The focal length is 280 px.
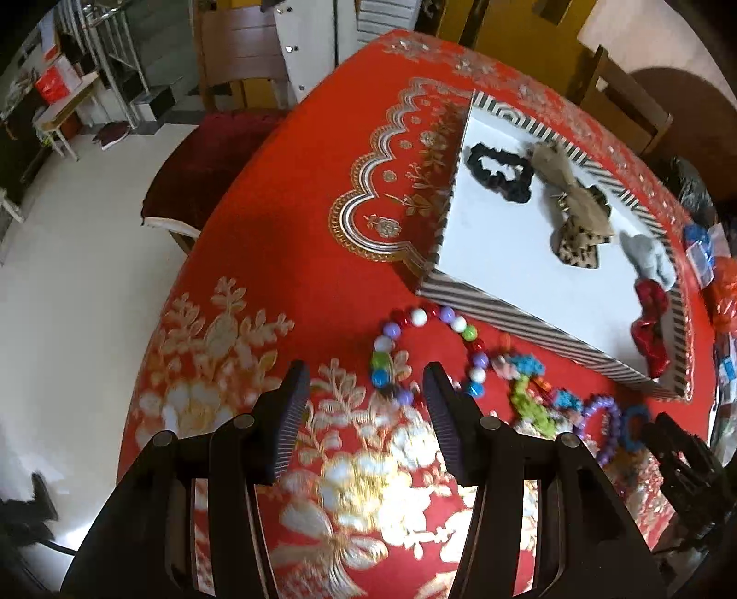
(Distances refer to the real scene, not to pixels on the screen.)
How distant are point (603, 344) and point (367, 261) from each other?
0.696 feet

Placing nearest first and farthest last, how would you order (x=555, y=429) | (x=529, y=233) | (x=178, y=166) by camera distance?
(x=555, y=429), (x=529, y=233), (x=178, y=166)

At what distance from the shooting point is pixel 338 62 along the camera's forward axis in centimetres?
54.2

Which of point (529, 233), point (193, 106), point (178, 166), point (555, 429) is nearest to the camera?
point (555, 429)

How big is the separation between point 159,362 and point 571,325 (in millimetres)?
292

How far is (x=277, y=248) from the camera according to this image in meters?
0.172

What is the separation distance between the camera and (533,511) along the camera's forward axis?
5.25 inches

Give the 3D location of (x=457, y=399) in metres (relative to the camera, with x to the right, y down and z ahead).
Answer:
(0.031, 0.033, 0.088)

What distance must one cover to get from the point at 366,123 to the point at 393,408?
23.3 cm

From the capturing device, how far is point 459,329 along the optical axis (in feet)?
0.531

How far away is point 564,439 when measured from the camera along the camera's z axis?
0.201ft

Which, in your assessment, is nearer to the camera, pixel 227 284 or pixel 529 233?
pixel 227 284

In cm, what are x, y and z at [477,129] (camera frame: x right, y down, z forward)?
(11.4, -17.6, 23.5)

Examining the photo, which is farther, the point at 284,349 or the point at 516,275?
the point at 516,275

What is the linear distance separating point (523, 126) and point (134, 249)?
134.8 cm

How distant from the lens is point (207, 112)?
63.5 centimetres

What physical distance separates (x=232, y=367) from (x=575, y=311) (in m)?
0.249

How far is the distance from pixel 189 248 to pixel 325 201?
2.538ft

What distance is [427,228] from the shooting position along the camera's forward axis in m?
0.190

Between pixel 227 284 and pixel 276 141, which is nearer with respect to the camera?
pixel 227 284

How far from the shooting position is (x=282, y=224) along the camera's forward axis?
0.584 feet

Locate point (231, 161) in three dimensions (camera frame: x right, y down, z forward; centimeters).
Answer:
(-32.8, -34.3, 57.8)

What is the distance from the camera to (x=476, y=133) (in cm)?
23.2
